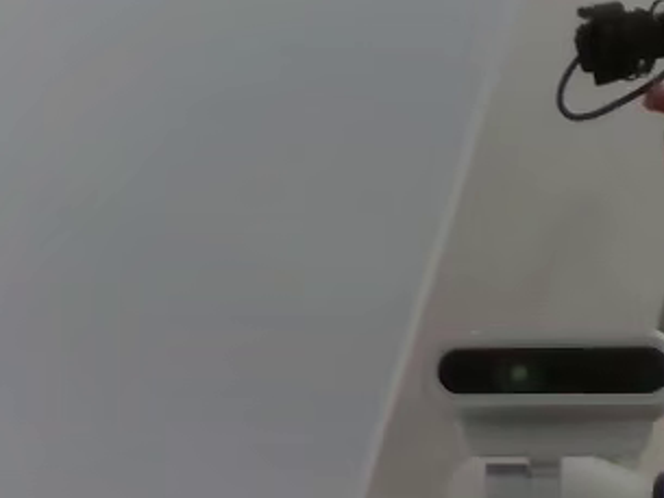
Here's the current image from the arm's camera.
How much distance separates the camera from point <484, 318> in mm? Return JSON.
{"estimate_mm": 1920}
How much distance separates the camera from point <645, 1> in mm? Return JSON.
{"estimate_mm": 1936}
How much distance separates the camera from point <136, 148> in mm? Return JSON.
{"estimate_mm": 827}
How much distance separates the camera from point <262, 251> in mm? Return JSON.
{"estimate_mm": 824}
